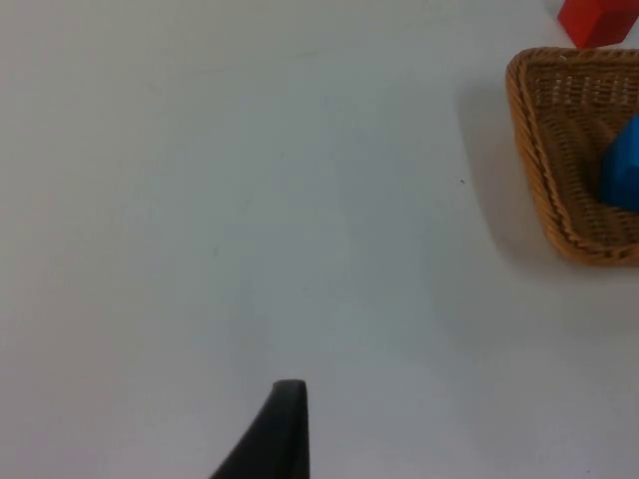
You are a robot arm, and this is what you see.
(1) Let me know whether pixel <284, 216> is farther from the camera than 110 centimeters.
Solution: no
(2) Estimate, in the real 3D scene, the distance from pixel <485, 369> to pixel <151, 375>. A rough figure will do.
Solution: The straight-line distance between pixel <485, 369> and pixel <151, 375> is 23 centimeters.
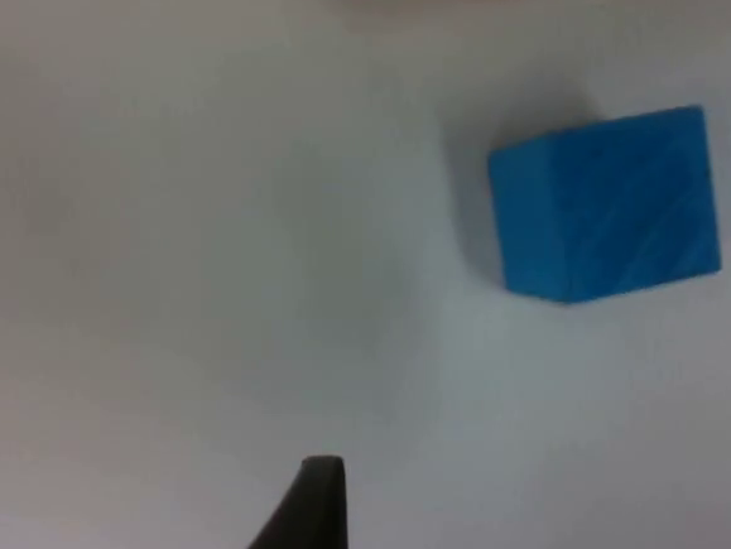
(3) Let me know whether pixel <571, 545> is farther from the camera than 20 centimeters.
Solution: yes
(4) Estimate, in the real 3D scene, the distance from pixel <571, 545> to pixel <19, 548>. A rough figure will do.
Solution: The straight-line distance between pixel <571, 545> and pixel <19, 548> is 19 centimeters.
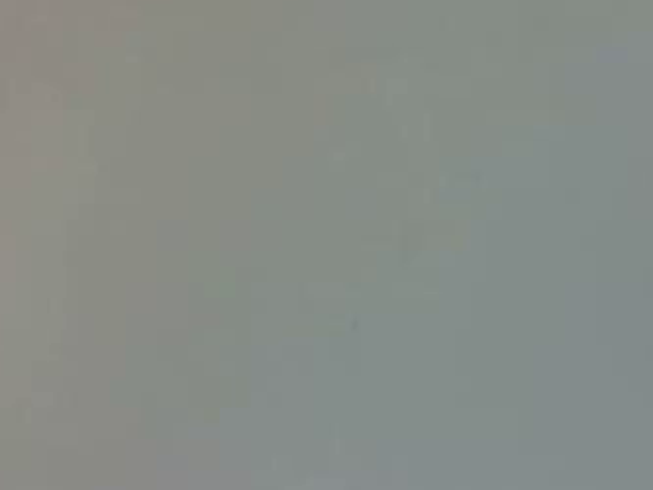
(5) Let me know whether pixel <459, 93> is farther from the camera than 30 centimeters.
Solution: yes
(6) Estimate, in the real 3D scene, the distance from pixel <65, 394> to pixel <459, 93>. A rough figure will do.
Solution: The straight-line distance between pixel <65, 394> and pixel <459, 93> is 25 centimeters.
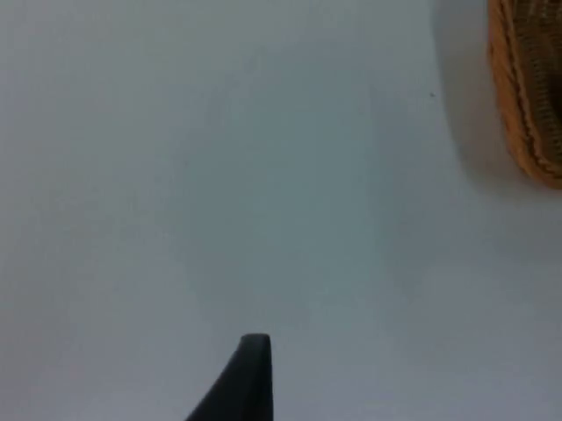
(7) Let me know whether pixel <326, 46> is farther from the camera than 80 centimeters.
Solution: no
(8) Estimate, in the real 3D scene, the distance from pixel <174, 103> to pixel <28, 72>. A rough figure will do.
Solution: The straight-line distance between pixel <174, 103> and pixel <28, 72> is 12 centimeters.
